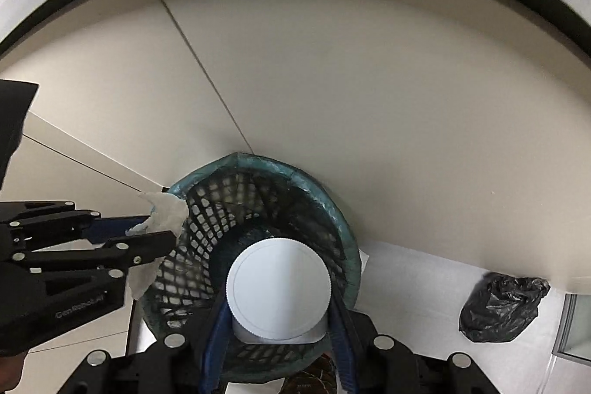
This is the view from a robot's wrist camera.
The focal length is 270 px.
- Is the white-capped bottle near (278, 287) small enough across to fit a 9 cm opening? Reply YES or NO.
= YES.
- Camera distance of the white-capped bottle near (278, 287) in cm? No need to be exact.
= 9
